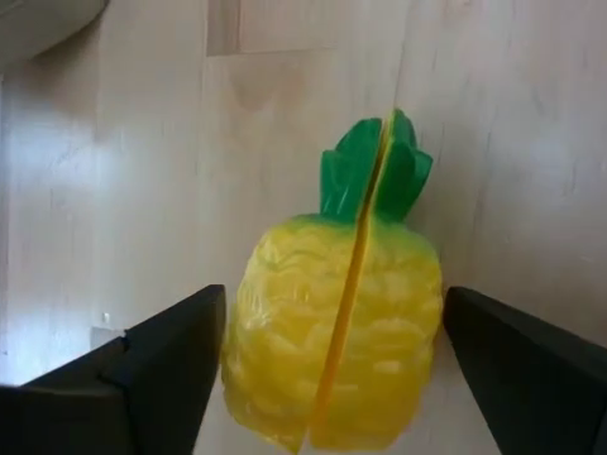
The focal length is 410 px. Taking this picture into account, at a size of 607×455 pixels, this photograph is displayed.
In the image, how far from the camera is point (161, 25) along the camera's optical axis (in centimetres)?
14.2

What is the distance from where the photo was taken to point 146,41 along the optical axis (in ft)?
0.473

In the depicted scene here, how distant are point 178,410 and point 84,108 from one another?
128 mm

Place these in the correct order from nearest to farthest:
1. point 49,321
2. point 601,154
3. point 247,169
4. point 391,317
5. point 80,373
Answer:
point 80,373 → point 391,317 → point 601,154 → point 247,169 → point 49,321

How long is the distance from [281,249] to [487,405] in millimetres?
55

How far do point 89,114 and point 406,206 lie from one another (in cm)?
12.7

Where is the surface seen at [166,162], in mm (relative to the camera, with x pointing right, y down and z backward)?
(-48, -23, -144)

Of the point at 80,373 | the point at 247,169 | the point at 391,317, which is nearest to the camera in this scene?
the point at 80,373

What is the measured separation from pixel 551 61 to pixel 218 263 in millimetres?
113

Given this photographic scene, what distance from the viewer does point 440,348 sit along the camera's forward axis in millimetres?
117

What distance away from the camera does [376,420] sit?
8.3 centimetres

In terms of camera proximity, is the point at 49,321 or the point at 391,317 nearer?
the point at 391,317

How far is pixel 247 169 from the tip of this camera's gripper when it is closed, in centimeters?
5.4

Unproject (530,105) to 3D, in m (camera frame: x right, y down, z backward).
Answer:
(0.059, -0.032, -0.107)

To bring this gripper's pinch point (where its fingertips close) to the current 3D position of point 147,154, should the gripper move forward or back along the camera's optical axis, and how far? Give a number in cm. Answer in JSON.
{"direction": "forward", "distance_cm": 3.7}

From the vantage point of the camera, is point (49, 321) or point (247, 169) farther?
point (49, 321)

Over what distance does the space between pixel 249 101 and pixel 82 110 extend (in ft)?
0.231

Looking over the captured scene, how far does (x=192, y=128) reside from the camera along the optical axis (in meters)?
0.140

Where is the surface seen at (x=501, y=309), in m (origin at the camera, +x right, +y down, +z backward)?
(0.043, 0.018, -0.089)

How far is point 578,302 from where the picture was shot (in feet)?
0.346

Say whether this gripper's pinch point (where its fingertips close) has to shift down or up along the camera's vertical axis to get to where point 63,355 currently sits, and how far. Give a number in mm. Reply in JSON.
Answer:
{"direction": "down", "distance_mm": 32}

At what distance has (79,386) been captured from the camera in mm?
56

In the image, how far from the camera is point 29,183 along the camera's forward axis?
16.6 cm

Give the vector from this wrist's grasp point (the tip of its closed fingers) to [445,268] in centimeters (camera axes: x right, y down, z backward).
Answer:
(3.1, -0.9, -0.6)

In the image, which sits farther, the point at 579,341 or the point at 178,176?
the point at 178,176

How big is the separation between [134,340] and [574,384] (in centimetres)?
7.3

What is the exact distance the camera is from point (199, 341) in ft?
0.275
